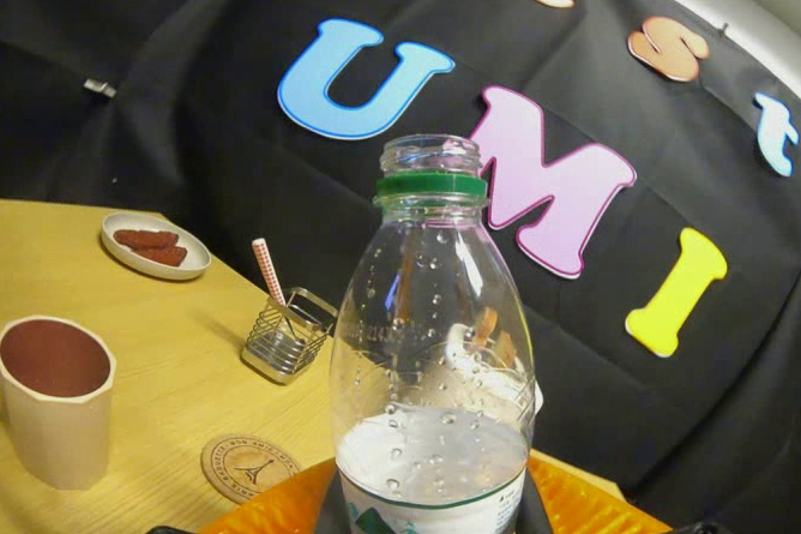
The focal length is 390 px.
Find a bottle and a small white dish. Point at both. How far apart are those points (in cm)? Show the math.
Bottle: pixel (433, 388), depth ≈ 9.6 cm
Small white dish: pixel (124, 220), depth ≈ 55.0 cm
Difference across the image ≈ 60.9 cm
Depth difference = 55.0 - 9.6 = 45.4 cm
Distance = sqrt(difference across the image^2 + depth difference^2) = sqrt(60.9^2 + 45.4^2) = 76.0 cm
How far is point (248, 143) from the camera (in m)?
0.691
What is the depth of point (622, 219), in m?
0.682
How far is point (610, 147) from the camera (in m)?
0.666
